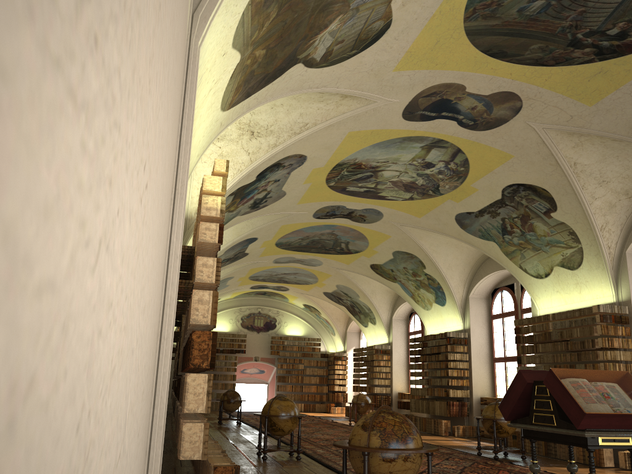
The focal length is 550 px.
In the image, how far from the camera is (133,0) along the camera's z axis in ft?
2.68

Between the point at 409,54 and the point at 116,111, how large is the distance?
9392 mm

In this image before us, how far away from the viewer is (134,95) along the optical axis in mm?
953

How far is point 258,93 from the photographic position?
25.8 ft

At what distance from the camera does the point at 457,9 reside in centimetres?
836

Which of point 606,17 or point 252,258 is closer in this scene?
point 606,17

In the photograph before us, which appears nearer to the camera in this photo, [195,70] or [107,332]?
[107,332]

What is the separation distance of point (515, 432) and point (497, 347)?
17.7ft

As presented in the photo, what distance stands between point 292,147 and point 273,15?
5910mm

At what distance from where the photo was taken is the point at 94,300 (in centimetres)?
71

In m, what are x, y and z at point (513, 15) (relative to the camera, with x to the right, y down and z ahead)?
(3.15, -3.70, 8.70)

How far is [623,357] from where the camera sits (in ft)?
43.9

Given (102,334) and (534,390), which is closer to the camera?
(102,334)

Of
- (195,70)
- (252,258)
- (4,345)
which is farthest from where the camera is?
(252,258)

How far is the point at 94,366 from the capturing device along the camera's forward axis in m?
0.76

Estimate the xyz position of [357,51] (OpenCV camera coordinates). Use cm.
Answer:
(65, -312, 868)

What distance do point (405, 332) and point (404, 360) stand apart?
4.84 ft

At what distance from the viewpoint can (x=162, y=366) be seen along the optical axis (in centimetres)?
362

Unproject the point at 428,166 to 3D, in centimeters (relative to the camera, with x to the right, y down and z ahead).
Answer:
(301, -219, 1470)

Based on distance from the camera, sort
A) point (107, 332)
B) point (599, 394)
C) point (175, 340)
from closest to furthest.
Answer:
point (107, 332)
point (599, 394)
point (175, 340)

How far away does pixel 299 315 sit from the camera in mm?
37911

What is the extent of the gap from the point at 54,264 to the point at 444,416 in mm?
23694

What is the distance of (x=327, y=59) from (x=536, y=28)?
3597mm
